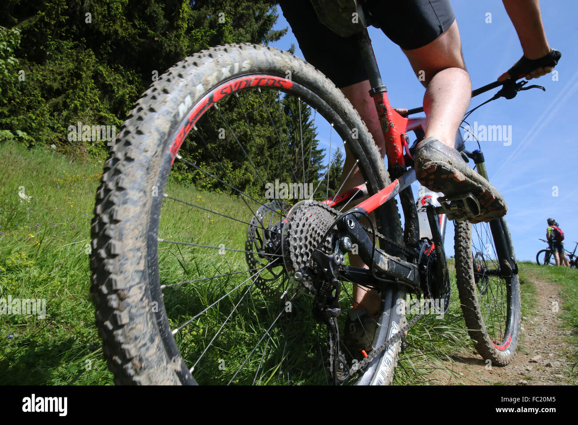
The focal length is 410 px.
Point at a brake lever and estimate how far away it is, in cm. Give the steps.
Pixel: (514, 89)
Edges: (496, 93), (544, 87)
Span in pixels = √((544 − 496)² + (93 − 87)²) = 48 px
True span ≈ 14.6 cm
Depth = focal length × true span ÷ span in pixels = 410 × 14.6 ÷ 48 = 124.7 cm
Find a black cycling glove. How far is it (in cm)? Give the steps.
Pixel: (533, 64)
Edges: (508, 73), (561, 54)
Span in pixels = √((561 − 508)² + (73 − 54)²) = 56 px
True span ≈ 15.2 cm
Depth = focal length × true span ÷ span in pixels = 410 × 15.2 ÷ 56 = 111.3 cm
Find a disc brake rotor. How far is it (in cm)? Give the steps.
Pixel: (267, 249)
Edges: (267, 203), (269, 298)
Span in pixels = √((269 − 267)² + (298 − 203)²) = 95 px
True span ≈ 20.7 cm
Depth = focal length × true span ÷ span in pixels = 410 × 20.7 ÷ 95 = 89.3 cm
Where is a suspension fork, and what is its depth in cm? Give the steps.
Pixel: (497, 228)
Edges: (476, 149), (510, 276)
Span in pixels = √((510 − 476)² + (276 − 149)²) = 131 px
True span ≈ 45.8 cm
Depth = focal length × true span ÷ span in pixels = 410 × 45.8 ÷ 131 = 143.3 cm
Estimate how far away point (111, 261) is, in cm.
51.0
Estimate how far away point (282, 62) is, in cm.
75.7
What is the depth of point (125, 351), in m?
0.505
